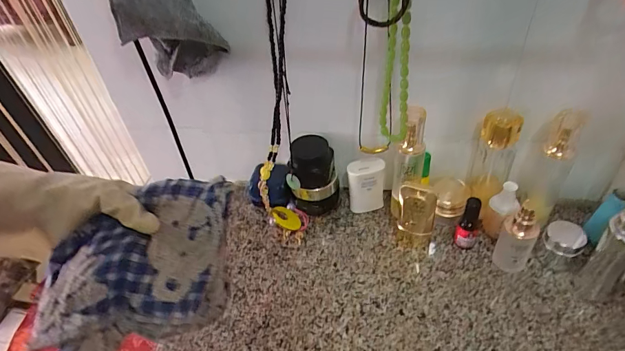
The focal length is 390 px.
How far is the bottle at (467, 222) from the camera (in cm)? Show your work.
Endpoints: (475, 197), (462, 249)
Real span ≈ 7.5 cm
Span in pixels = sqrt((475 - 462)^2 + (249 - 197)^2) = 54 px
Distance = focal length * real span / span in pixels = 390 * 7.5 / 54 = 54.2 cm
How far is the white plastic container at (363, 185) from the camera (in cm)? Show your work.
Endpoints: (366, 157), (366, 212)
Real span ≈ 8.7 cm
Span in pixels = 212 - 157 = 55 px
Distance = focal length * real span / span in pixels = 390 * 8.7 / 55 = 61.7 cm
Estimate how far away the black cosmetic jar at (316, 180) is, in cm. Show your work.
Endpoints: (304, 134), (319, 215)
Real span ≈ 13.1 cm
Span in pixels = sqrt((319 - 304)^2 + (215 - 134)^2) = 82 px
Distance = focal length * real span / span in pixels = 390 * 13.1 / 82 = 62.3 cm
